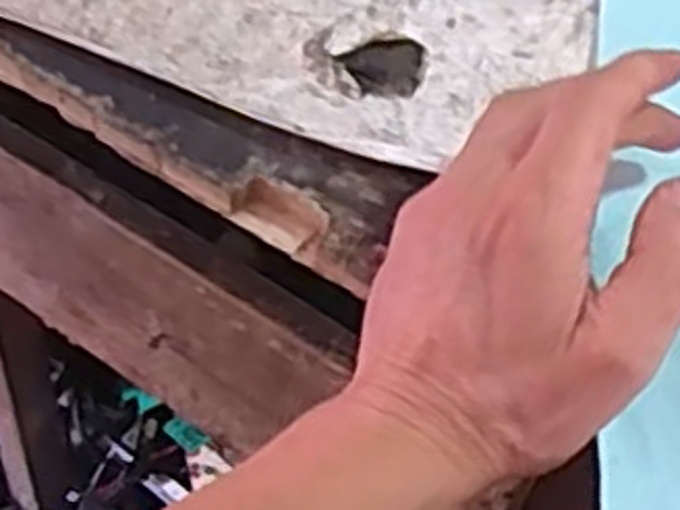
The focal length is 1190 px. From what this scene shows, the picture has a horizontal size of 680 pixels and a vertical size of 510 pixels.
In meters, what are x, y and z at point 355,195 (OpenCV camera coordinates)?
(0.004, -0.021, 0.445)

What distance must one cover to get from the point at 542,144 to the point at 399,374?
0.081 m

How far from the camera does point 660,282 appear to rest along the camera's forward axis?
35.6cm

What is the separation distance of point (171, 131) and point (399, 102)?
0.289 feet

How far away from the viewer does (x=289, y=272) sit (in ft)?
1.912

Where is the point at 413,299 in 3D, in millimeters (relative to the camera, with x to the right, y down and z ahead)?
(22, 14, 382)

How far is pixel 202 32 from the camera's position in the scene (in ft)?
1.606

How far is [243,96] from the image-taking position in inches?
18.27

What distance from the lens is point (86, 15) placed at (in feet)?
1.596

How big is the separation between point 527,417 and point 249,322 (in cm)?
16.7

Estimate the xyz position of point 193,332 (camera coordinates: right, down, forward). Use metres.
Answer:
(-0.067, 0.035, 0.536)

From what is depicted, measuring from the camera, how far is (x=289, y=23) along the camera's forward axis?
0.494 m

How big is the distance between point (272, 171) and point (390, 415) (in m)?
0.120

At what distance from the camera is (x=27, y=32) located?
18.94 inches

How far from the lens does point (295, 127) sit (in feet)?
1.499

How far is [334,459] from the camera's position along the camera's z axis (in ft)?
1.186
